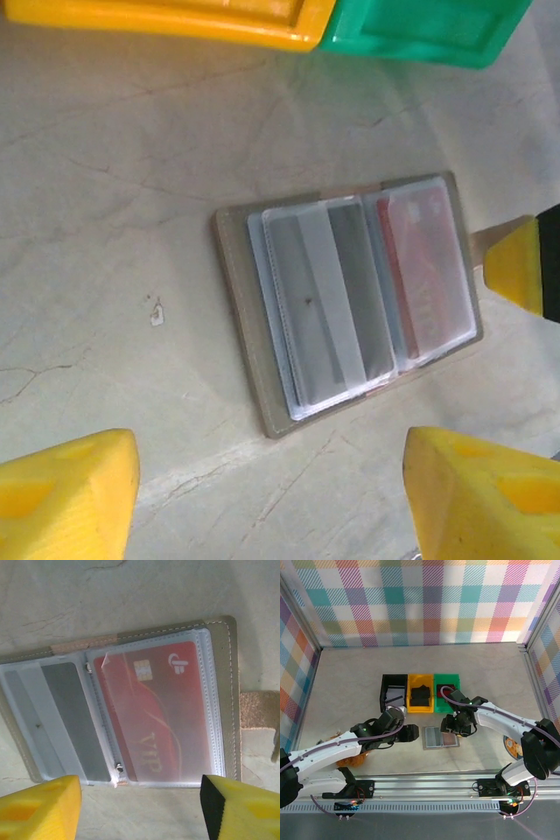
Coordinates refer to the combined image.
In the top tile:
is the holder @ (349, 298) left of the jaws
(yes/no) no
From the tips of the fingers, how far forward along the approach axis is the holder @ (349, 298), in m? around 0.127 m
